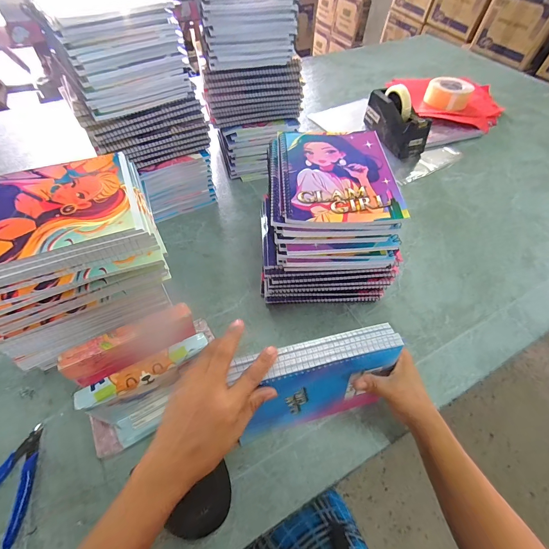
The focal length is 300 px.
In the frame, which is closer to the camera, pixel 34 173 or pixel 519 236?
pixel 34 173

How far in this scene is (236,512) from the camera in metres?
0.357

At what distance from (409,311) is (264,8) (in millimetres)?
571

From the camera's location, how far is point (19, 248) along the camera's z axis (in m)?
0.295

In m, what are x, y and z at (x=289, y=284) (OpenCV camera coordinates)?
(0.023, 0.016, 0.464)

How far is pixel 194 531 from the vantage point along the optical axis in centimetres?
33.8

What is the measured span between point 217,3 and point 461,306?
659mm

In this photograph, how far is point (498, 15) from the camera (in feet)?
5.142

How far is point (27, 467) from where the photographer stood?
37.8 cm

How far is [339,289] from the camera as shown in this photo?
483 mm

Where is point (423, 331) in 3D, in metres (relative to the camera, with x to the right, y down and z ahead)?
(0.249, 0.095, 0.498)

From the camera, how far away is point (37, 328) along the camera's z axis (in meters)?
0.368

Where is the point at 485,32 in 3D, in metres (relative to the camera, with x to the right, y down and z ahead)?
(1.178, -1.351, 1.665)

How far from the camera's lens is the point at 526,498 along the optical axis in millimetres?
1151

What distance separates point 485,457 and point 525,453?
15.2 cm

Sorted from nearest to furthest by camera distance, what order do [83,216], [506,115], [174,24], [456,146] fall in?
[83,216] < [174,24] < [456,146] < [506,115]

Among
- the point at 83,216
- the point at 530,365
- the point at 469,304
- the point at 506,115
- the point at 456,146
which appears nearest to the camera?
the point at 83,216

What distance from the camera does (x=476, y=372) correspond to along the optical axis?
460 mm

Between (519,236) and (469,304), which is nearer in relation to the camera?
(469,304)

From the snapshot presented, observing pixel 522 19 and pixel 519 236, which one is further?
pixel 522 19

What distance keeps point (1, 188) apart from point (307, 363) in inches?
15.71

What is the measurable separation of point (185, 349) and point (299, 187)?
246mm

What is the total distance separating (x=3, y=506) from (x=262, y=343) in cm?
36.7
